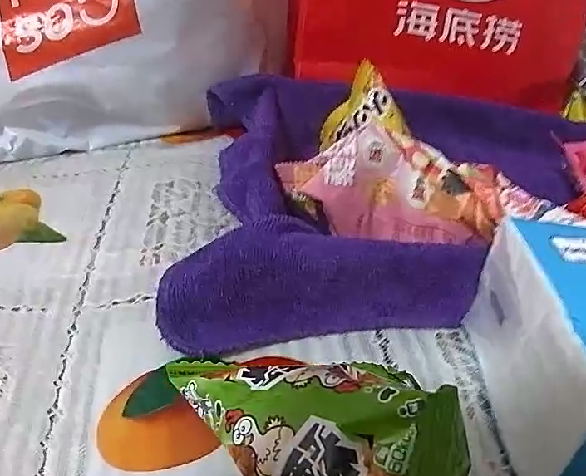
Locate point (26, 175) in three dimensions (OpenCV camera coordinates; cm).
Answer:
(-17.0, -4.7, 29.5)

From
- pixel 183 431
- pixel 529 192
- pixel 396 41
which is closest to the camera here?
pixel 183 431

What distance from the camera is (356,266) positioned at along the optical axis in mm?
181

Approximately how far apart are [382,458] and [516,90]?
36.4 cm

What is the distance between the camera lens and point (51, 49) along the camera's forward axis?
0.277m

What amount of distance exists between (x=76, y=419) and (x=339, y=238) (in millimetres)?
111

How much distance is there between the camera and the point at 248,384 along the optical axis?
9.9 centimetres

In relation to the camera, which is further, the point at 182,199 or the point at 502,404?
the point at 182,199

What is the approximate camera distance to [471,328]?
0.190 m

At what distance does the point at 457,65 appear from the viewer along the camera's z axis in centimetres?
35.4

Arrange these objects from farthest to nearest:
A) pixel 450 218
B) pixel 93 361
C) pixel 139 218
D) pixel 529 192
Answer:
pixel 529 192 → pixel 139 218 → pixel 450 218 → pixel 93 361

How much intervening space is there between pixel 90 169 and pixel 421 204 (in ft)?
0.674

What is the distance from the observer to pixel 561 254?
0.491ft

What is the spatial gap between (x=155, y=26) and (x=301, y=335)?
0.212 metres

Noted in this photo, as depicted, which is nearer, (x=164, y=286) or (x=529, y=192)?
(x=164, y=286)

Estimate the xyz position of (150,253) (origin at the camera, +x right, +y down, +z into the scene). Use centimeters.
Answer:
(-6.6, 0.6, 23.0)

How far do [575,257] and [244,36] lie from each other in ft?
0.892

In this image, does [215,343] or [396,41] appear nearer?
[215,343]

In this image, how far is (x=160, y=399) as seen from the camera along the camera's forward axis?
6.43 inches

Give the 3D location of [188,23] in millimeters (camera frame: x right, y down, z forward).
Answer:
(-67, -136, 296)

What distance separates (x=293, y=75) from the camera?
1.198 ft

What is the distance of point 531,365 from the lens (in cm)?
14.3

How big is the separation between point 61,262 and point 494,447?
200mm
